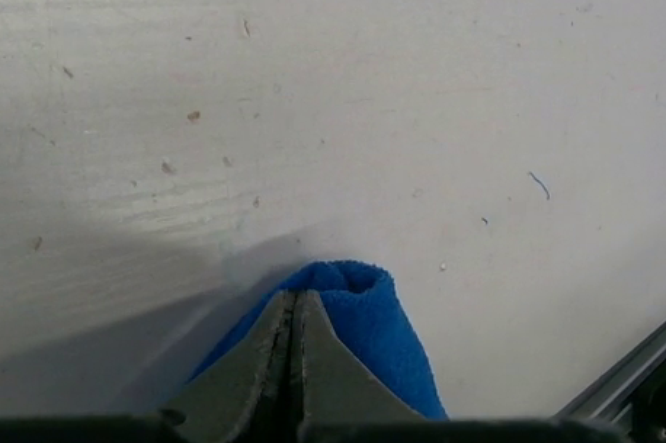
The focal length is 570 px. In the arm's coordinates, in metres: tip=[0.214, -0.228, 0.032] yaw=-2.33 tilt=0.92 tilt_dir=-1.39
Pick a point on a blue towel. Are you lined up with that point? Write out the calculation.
Blue towel: at (372, 339)
Going straight down, the gripper lands at: (246, 277)
Error right in the picture ≈ 0.024 m
Error up in the picture ≈ -0.015 m
Picture right, in the arm's axes = (cos(yaw), sin(yaw)) = (cos(-2.33), sin(-2.33)) = (-0.688, -0.725)
Picture up, in the arm's axes = (-sin(yaw), cos(yaw)) = (0.725, -0.688)
Move = error right × picture right + error up × picture up = 0.024 × (-0.688, -0.725) + (-0.015) × (0.725, -0.688) = (-0.027, -0.007) m
Goal = tip + move = (0.214, -0.228) + (-0.027, -0.007) = (0.187, -0.235) m
Length of the move = √((-0.027)² + (-0.007)²) = 0.028 m
Lined up (within 0.02 m)? 0.028 ≥ 0.02, so no
